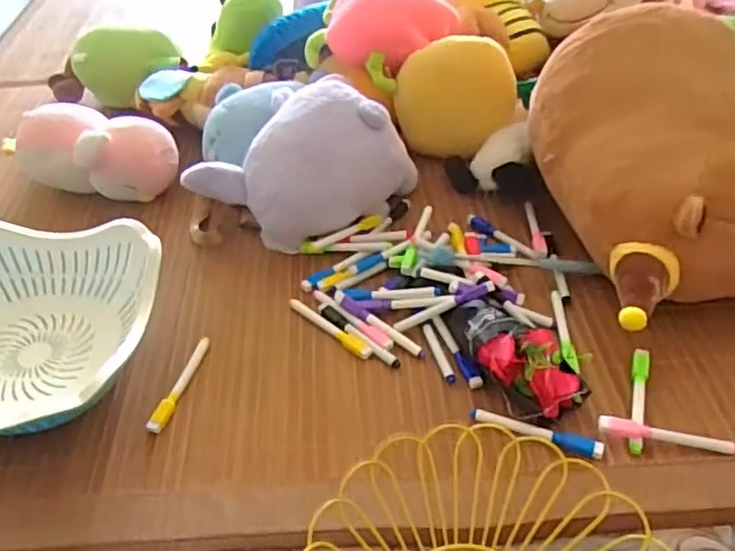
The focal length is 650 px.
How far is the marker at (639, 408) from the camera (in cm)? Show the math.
Opposite edges: (642, 349), (633, 455)
True size across the line of sight ≈ 9.6 cm
Size in the image = √((642 − 633)² + (455 − 349)²) = 106 px
Distance from the camera = focal length × true size ÷ size in the image = 650 × 9.6 ÷ 106 = 58.9 cm
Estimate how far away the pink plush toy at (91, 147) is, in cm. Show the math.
Opposite edges: (3, 139), (177, 174)
True size across the line of sight ≈ 23.9 cm
Size in the image = √((177 − 3)² + (174 − 139)²) = 177 px
Distance from the camera = focal length × true size ÷ size in the image = 650 × 23.9 ÷ 177 = 87.8 cm
